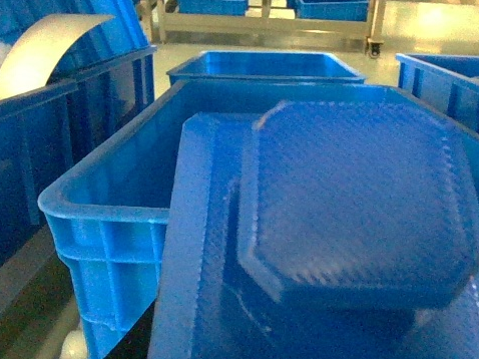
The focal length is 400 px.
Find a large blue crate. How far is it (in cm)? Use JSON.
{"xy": [297, 67], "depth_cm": 101.6}
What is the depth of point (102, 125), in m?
0.708
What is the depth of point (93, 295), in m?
0.230
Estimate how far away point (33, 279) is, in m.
0.379
